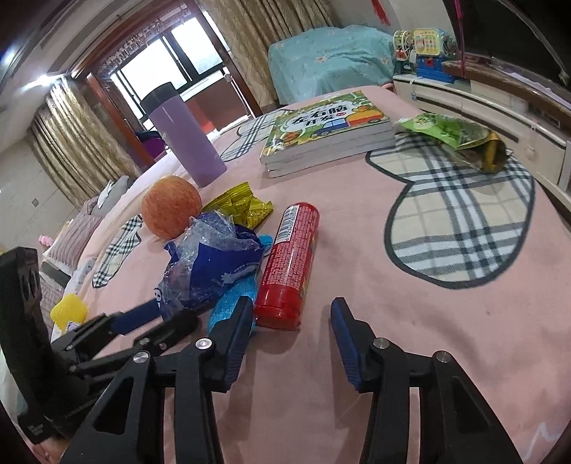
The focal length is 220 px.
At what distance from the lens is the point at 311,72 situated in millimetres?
1150

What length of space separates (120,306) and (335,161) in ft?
1.144

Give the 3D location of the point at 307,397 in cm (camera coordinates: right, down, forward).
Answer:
(1.0, 8.5, 10.1)

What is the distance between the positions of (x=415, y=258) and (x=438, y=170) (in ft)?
0.330

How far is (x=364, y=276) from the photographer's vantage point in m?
0.137

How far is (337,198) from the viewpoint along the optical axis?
0.631 ft

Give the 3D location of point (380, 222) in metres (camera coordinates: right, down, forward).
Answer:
(0.070, -0.018, 0.158)

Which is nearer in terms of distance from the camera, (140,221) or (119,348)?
(119,348)

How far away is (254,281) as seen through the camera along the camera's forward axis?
0.161m

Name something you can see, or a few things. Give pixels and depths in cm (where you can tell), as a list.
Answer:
- pink bedspread (357, 250): 15.2 cm
- yellow toy (70, 311)

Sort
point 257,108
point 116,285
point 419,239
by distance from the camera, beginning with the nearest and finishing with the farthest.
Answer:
1. point 419,239
2. point 116,285
3. point 257,108

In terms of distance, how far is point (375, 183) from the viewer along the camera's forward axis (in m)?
0.184

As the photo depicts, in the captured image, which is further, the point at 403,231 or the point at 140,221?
the point at 140,221

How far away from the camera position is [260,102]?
1841 mm

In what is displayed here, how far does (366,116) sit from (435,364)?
0.266 metres

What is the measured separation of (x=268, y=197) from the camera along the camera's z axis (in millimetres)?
239

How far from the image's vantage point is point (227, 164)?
1.220ft

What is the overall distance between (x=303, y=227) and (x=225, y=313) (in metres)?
0.082
